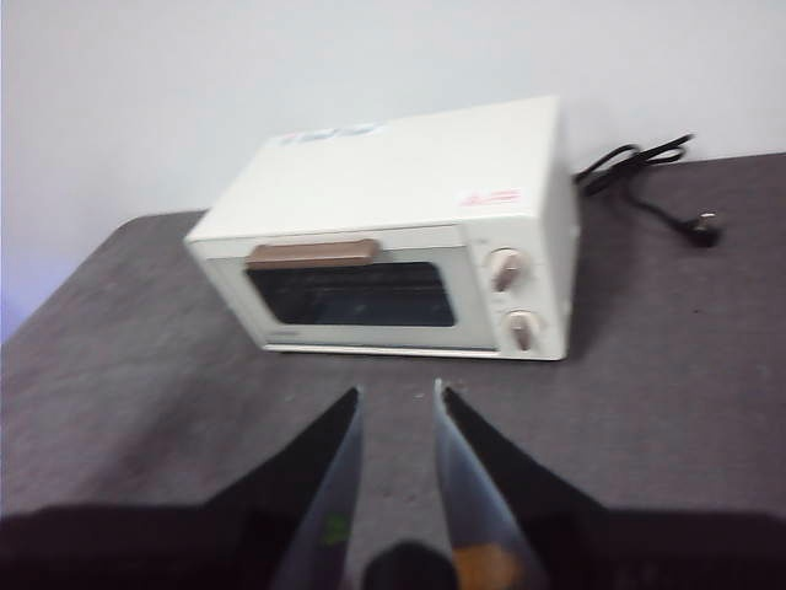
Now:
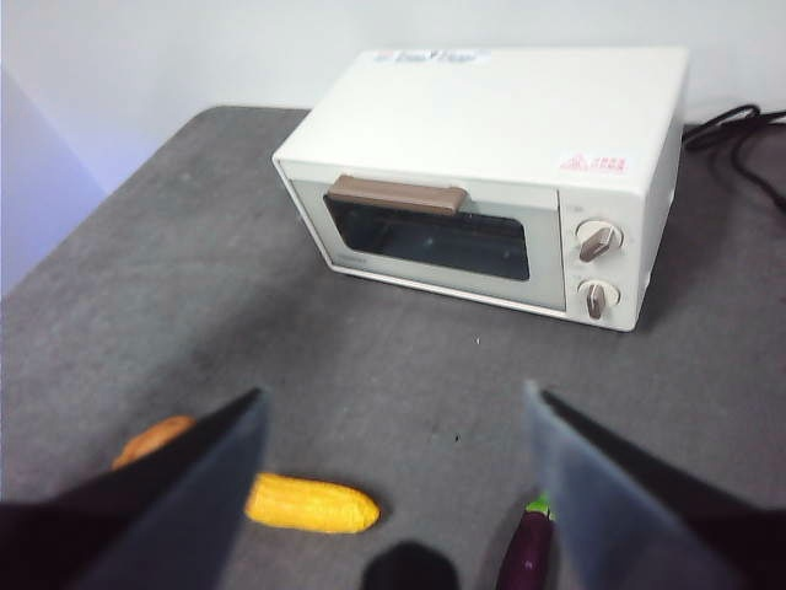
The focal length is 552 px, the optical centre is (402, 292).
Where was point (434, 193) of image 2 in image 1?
[348, 248]
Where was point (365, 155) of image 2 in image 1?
[279, 224]
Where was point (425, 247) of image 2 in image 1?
[356, 311]
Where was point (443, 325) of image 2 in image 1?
[383, 386]
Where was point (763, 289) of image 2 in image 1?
[677, 303]
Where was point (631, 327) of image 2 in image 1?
[562, 355]
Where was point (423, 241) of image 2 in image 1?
[353, 305]
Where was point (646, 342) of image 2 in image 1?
[580, 369]
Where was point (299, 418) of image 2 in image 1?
hidden
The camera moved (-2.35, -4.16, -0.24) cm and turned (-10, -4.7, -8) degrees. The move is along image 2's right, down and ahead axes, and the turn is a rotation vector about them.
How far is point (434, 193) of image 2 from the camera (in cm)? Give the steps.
Same point in image 1: (348, 248)
Lens distortion: small
Corrected for the turn = (348, 248) rotated by (10, 4.7, 8) degrees = (406, 145)
Parallax in y = 145 - 193 = -48 px
Pixels from centre = 145 - 292 = -147 px
Depth = (focal length * move down - pixels from centre * move ahead) / parallax = (552 * (-4.16) - (-147) * (-0.24)) / (-48) = (-2296.32 - 35.28) / (-48) = -2331.6 / (-48) = 48.6 cm
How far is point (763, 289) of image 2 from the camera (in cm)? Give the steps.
Same point in image 1: (677, 303)
Lens distortion: small
Corrected for the turn = (677, 303) rotated by (10, 4.7, 8) degrees = (740, 248)
Parallax in y = 248 - 289 = -41 px
Pixels from centre = 248 - 292 = -44 px
Depth = (focal length * move down - pixels from centre * move ahead) / parallax = (552 * (-4.16) - (-44) * (-0.24)) / (-41) = (-2296.32 - 10.56) / (-41) = -2306.88 / (-41) = 56.3 cm
